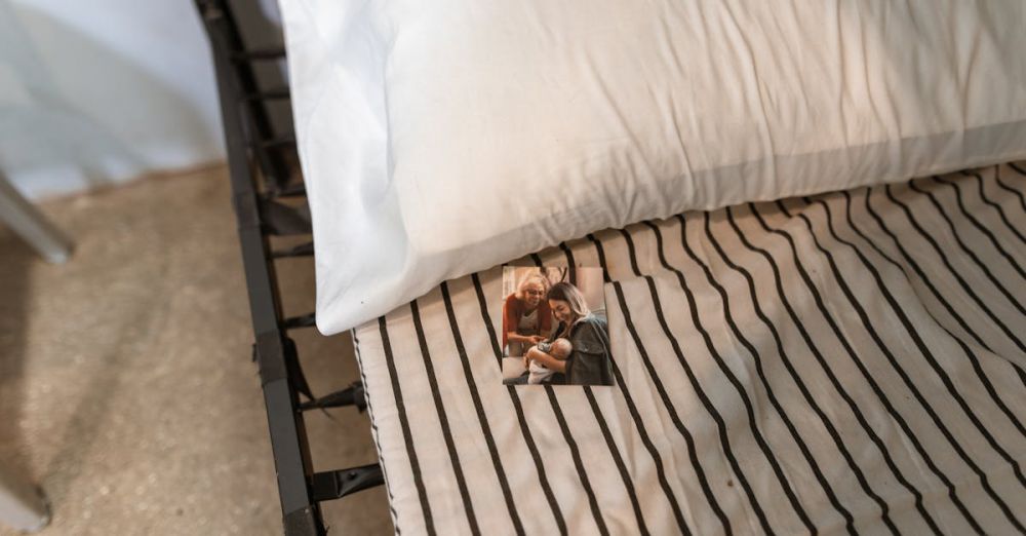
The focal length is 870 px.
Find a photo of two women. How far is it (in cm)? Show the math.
Position in the image: (555, 327)
Edge pixels: (538, 268), (571, 384)
Size in pixels = sqrt((571 - 538)**2 + (384 - 268)**2) = 121 px
True size ~ 10.0 cm
Depth = focal length * true size / size in pixels = 870 * 10.0 / 121 = 71.9 cm
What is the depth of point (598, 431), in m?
0.677
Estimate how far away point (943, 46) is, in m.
0.726
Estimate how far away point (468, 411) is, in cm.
68.5
